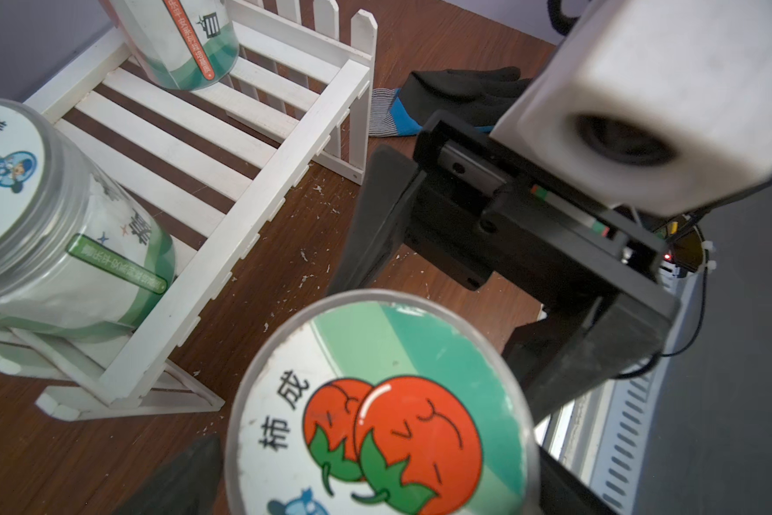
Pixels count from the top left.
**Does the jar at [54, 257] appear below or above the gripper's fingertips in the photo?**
above

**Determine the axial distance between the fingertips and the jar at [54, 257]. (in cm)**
4.6

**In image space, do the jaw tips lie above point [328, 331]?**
no

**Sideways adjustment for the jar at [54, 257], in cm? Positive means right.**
-12.0

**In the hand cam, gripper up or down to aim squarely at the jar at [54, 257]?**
up

